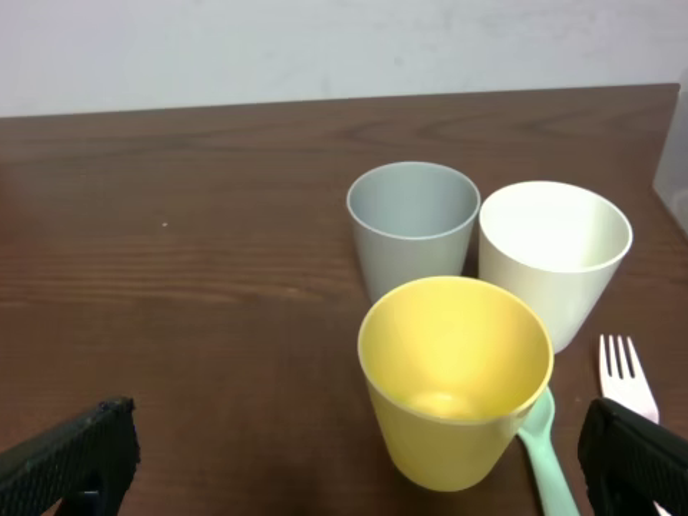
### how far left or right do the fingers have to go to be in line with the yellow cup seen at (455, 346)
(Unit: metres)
Just about 0.053 metres to the right.

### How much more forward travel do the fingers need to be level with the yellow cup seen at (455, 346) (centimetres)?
Around 12.2 centimetres forward.

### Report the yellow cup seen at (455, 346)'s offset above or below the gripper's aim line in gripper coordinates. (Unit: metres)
It's 0.071 metres down.

